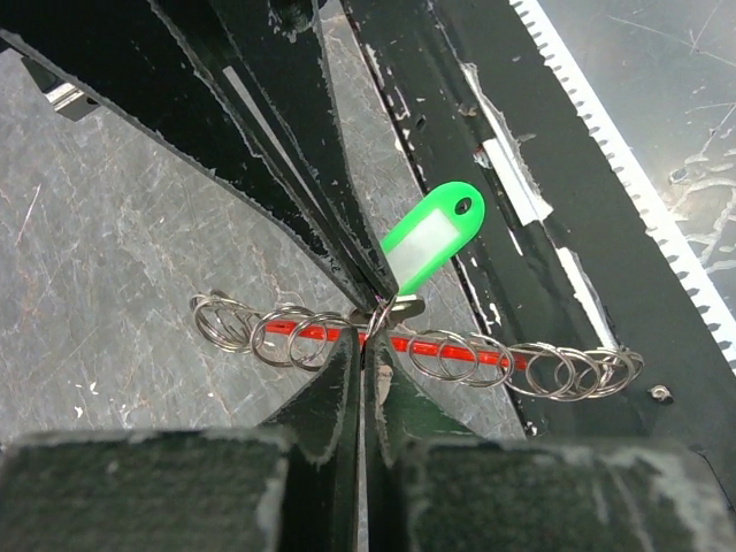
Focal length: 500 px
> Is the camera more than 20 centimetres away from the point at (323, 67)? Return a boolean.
false
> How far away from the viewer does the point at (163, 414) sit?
40.1 centimetres
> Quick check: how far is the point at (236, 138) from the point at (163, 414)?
36.6 centimetres
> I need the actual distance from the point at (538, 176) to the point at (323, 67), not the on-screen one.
27.0 centimetres
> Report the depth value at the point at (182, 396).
39.8 centimetres
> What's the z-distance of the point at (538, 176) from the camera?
33.0 centimetres
